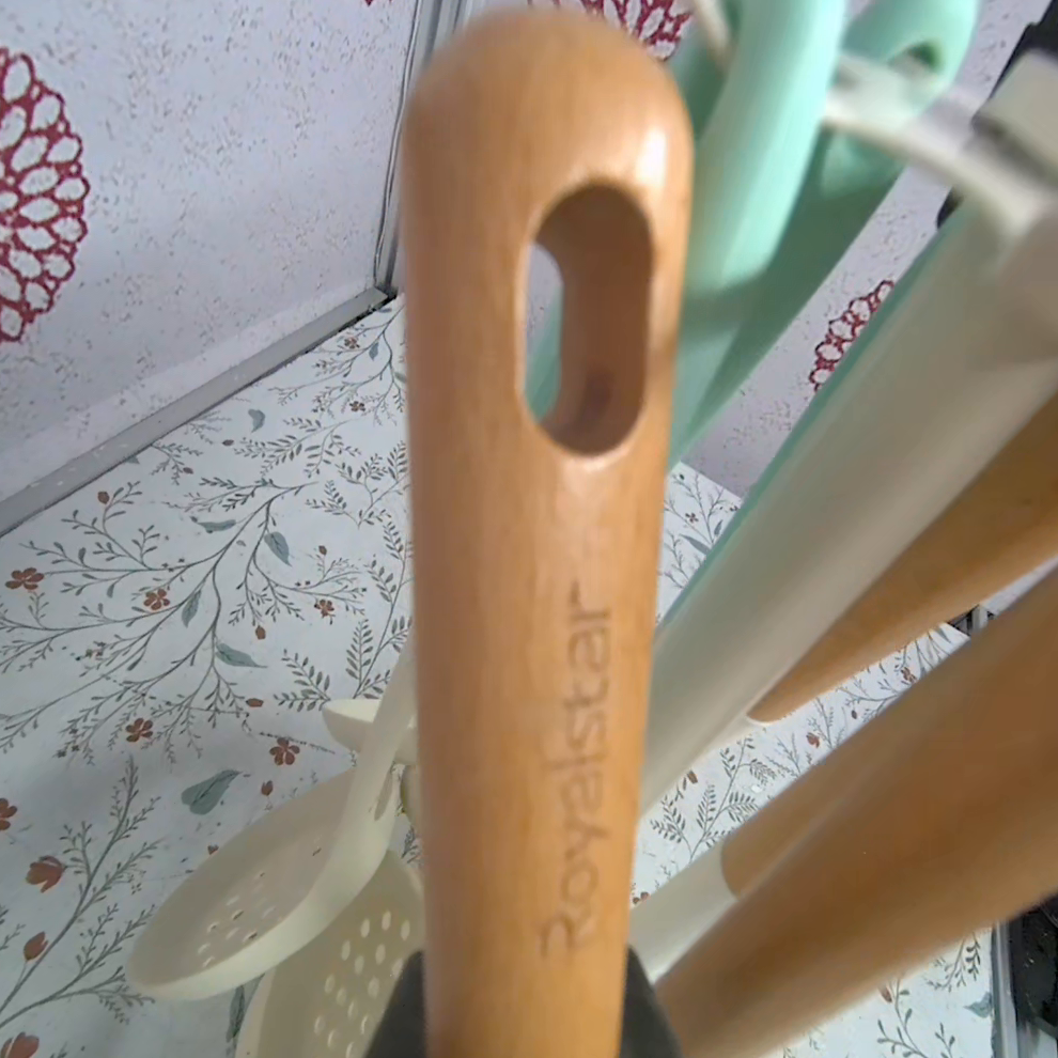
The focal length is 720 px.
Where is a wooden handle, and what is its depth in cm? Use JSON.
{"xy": [547, 142], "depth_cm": 4.5}
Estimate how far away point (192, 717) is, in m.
0.420
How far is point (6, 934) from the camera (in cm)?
33.3
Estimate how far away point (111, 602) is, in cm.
45.1
